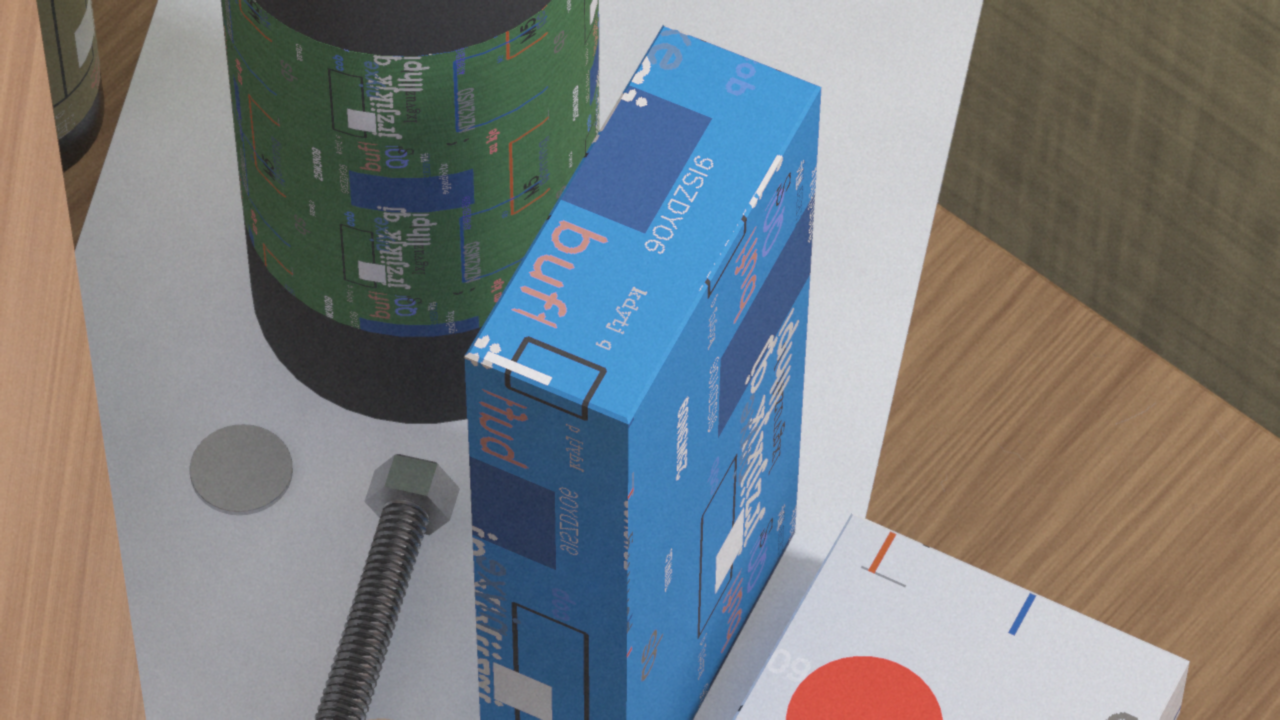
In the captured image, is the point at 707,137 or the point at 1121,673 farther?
the point at 1121,673

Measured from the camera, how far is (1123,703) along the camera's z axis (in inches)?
48.42

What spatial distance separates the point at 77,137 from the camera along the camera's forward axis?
1.339 meters

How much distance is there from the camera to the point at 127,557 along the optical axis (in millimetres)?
1281

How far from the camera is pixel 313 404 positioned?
1305 millimetres

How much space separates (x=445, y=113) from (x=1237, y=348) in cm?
57.5

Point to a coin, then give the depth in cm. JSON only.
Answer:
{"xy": [241, 469], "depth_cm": 129.2}

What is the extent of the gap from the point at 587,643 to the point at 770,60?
0.805ft

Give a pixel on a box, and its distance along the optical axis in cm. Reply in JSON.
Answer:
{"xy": [646, 397], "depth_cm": 108.6}

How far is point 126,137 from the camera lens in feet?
4.423

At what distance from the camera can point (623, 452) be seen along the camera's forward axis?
3.580ft

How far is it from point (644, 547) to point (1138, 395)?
214 millimetres

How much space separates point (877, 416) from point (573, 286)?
0.722 ft

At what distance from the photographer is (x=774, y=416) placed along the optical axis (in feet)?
3.972

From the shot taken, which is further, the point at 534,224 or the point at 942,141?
the point at 942,141

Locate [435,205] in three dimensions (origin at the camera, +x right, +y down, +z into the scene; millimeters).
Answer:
(-48, -36, 1222)

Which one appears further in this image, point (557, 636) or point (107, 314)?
point (107, 314)

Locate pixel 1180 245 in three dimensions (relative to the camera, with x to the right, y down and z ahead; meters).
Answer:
(0.174, -0.037, 1.692)

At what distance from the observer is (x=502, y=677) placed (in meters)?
1.199
